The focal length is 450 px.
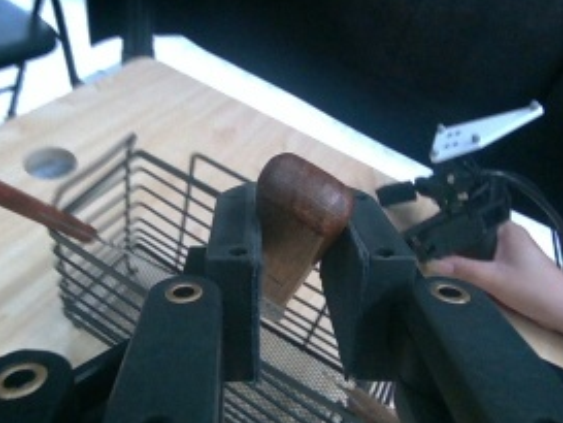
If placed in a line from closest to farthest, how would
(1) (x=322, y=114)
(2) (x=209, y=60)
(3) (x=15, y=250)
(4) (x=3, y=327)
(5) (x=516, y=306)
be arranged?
(4) (x=3, y=327) → (3) (x=15, y=250) → (5) (x=516, y=306) → (1) (x=322, y=114) → (2) (x=209, y=60)

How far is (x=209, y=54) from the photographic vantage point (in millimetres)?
1538

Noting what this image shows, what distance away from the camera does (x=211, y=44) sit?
151.6 cm

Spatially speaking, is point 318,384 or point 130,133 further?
point 130,133

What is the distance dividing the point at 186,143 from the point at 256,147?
0.083 metres

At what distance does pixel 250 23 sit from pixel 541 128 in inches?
34.32

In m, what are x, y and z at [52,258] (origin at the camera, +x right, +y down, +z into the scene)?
(-0.191, 0.040, 0.358)

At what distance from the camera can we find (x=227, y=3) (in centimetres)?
139.7

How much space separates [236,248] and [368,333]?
0.028 meters

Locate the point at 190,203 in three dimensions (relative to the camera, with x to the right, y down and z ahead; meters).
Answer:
(-0.091, -0.008, 0.441)

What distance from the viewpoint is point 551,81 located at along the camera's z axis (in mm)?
1095

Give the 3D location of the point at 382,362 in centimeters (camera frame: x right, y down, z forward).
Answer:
(1.8, 2.8, 8.4)

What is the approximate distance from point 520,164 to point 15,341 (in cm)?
125.1

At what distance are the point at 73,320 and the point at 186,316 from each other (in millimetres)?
305

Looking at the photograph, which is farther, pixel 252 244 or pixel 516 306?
pixel 516 306

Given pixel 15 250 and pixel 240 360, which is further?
pixel 15 250

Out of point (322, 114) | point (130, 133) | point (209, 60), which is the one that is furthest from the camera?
point (209, 60)

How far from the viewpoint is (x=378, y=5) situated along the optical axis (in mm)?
1184

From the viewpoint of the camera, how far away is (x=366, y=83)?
4.326ft

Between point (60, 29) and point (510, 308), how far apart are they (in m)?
1.038

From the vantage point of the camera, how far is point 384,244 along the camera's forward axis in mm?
82

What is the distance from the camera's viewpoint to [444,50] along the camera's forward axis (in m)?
1.170

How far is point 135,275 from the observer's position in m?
0.364
